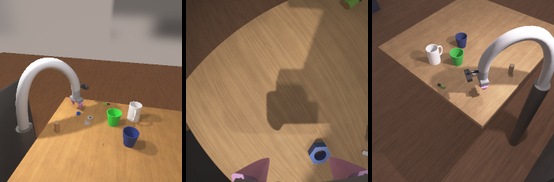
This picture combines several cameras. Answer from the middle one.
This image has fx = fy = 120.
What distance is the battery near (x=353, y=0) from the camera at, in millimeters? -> Approximately 117 mm
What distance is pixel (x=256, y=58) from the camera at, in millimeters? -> Approximately 148 mm
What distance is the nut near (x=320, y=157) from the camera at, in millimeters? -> Approximately 139 mm
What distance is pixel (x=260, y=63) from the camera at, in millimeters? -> Approximately 147 mm
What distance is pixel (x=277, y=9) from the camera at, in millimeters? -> Approximately 142 mm
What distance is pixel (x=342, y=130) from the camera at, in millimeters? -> Approximately 141 mm
